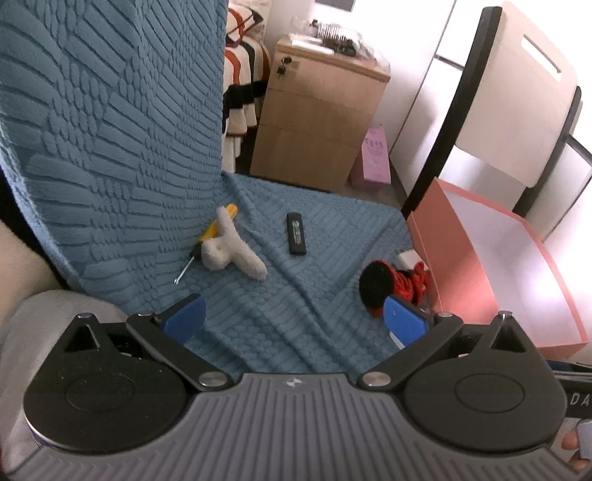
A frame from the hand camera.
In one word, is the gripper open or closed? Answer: Open
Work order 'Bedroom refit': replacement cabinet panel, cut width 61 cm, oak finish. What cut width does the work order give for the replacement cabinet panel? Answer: 61 cm
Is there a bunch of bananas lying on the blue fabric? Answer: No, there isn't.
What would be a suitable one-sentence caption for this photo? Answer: A gripper hovers over a blue textured cover with a few small items scattered on it.
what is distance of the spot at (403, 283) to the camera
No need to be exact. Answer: 340 millimetres
